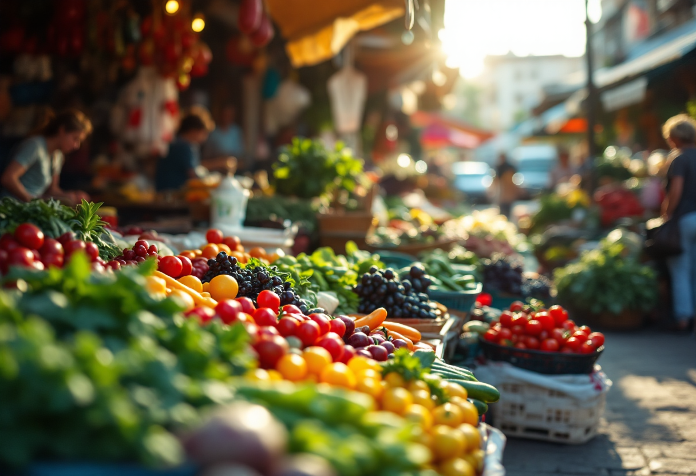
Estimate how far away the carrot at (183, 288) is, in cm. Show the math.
Endpoints: (153, 273), (215, 306)
Real span ~ 30.5 cm
Span in pixels = sqrt((215 - 153)**2 + (306 - 273)**2) = 70 px
Focal length ~ 610 px
Depth = focal length * real span / span in pixels = 610 * 30.5 / 70 = 265.8 cm
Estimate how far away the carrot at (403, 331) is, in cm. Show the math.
Endpoints: (384, 320), (420, 338)
Real span ~ 23.2 cm
Span in pixels = sqrt((420 - 384)**2 + (338 - 320)**2) = 40 px
Depth = focal length * real span / span in pixels = 610 * 23.2 / 40 = 353.8 cm
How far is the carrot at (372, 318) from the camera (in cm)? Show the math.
Endpoints: (354, 327), (386, 311)
Real span ~ 19.6 cm
Span in pixels = sqrt((386 - 354)**2 + (327 - 311)**2) = 36 px
Depth = focal length * real span / span in pixels = 610 * 19.6 / 36 = 332.1 cm
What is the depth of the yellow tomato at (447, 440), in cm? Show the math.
Endpoints: (432, 442), (467, 442)
Real span ~ 10.9 cm
Span in pixels = 467 - 432 = 35 px
Depth = focal length * real span / span in pixels = 610 * 10.9 / 35 = 190.0 cm
